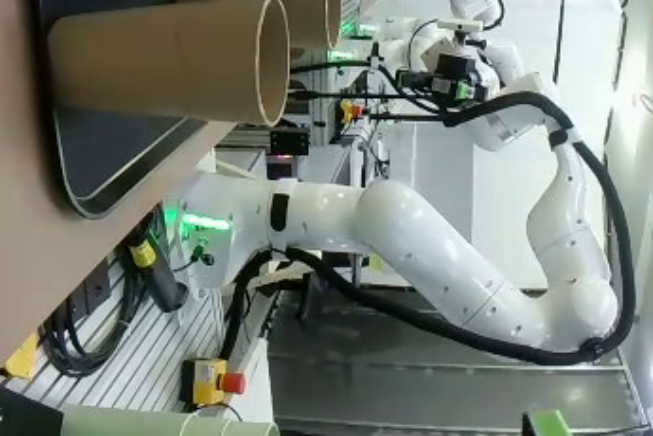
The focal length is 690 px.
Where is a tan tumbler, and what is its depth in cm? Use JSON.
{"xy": [205, 59], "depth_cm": 40.0}
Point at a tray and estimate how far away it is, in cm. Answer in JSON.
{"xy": [105, 152], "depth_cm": 54.1}
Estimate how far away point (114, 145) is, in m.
0.563
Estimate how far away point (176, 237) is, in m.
0.984
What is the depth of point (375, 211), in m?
0.994
